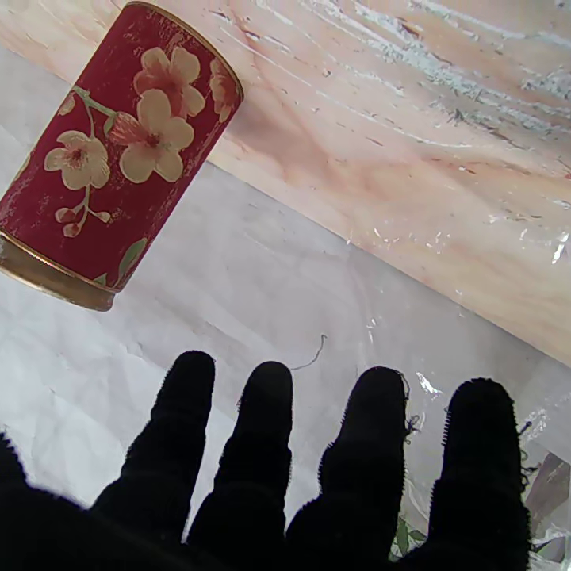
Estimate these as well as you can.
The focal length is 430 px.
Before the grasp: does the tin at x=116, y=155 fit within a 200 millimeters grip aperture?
Yes.
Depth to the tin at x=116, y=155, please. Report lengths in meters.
0.276 meters.
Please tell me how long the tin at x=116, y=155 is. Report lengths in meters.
0.190 meters.
